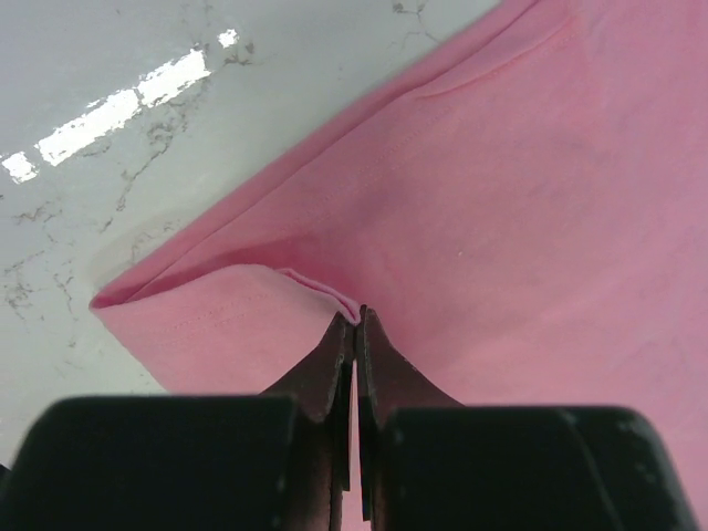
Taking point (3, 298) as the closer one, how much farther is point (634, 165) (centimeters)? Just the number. 4.0
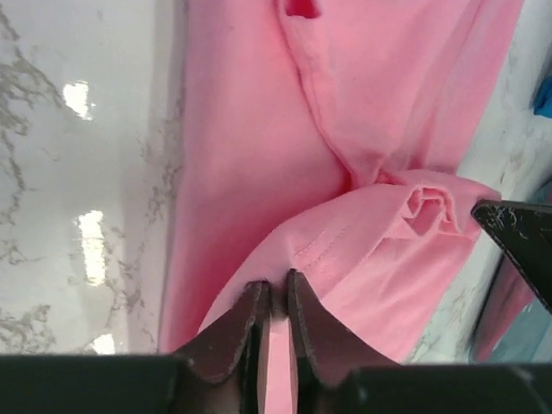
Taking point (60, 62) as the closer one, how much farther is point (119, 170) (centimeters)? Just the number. 2.5
